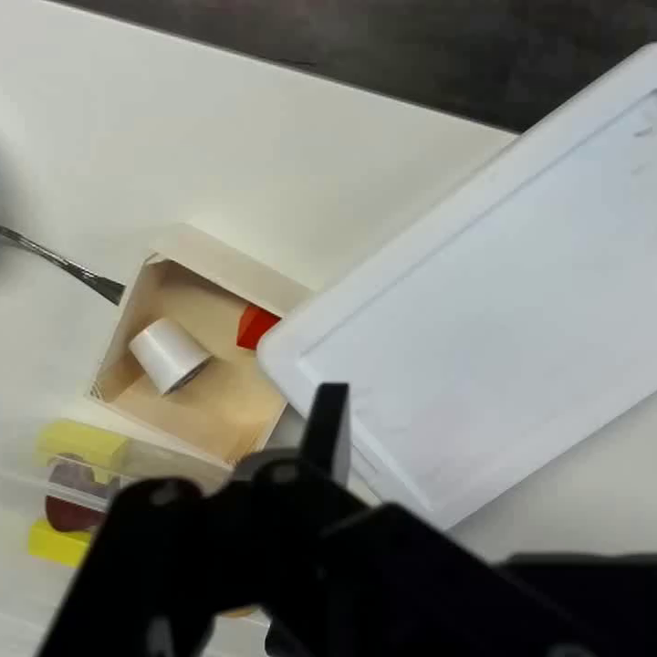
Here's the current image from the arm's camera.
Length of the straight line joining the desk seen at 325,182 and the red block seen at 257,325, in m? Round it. About 0.11 m apart.
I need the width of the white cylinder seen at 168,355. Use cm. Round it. About 4 cm, judging by the image.
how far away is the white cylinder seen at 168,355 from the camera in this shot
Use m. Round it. About 0.48 m.
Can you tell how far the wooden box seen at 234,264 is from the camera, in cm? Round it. It's roughly 48 cm from the lens.
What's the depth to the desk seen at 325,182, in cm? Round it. The camera is 48 cm from the desk seen at 325,182.
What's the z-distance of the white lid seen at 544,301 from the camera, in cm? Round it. Looks like 45 cm.
